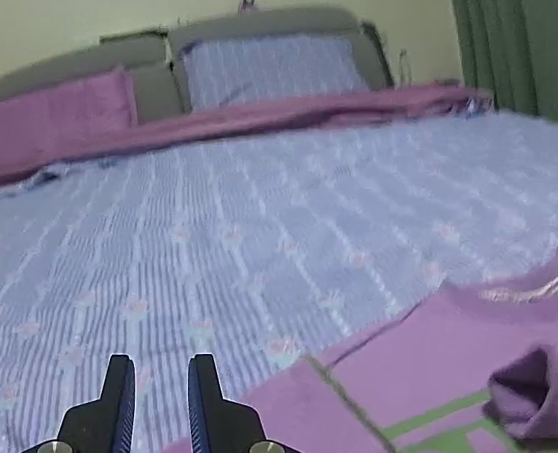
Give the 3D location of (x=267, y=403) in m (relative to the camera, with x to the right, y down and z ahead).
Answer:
(-0.004, 0.114, 0.276)

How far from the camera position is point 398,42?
212.5 cm

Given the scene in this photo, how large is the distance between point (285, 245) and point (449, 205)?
22.6 cm

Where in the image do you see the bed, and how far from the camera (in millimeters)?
(169, 228), 556 millimeters

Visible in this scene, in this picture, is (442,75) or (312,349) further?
(442,75)

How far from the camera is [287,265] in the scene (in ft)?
1.407

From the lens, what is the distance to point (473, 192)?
56.2 cm

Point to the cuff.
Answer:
[545,401]

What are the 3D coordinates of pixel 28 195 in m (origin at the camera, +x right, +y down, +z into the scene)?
(-0.556, -0.076, 0.890)

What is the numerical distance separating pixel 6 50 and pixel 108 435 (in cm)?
218.2

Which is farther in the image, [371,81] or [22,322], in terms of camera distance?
[371,81]

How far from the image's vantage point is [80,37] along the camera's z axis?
176.9 cm

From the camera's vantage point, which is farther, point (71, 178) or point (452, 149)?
point (71, 178)

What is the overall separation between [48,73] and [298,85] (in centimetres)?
100.9

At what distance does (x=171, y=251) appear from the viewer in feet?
1.613

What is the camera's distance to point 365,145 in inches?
31.05

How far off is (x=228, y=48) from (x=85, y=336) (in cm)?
153.3

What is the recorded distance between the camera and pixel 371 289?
1.271ft

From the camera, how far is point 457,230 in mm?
475
